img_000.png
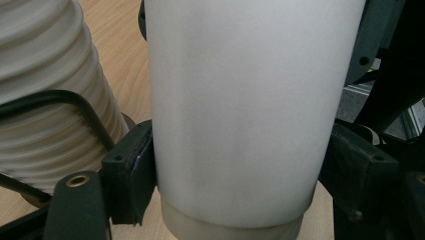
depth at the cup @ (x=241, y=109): 6 centimetres
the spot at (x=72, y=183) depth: 6 centimetres
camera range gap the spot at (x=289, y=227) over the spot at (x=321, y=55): 2 centimetres
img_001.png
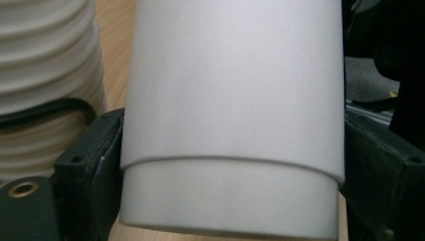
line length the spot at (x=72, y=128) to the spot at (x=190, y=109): 11 centimetres
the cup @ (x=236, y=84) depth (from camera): 6 centimetres
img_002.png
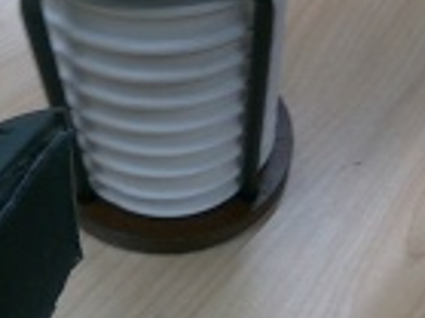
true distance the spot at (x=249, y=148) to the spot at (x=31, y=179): 16 centimetres
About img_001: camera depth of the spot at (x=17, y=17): 10 centimetres
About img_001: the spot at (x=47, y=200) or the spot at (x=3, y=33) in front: the spot at (x=47, y=200)
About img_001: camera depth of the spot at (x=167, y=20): 7 centimetres
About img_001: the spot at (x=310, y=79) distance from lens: 7 centimetres
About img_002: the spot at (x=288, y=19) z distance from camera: 35 centimetres
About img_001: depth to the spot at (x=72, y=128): 15 centimetres
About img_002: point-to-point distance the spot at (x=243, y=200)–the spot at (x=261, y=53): 8 centimetres
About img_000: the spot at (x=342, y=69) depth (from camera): 6 centimetres
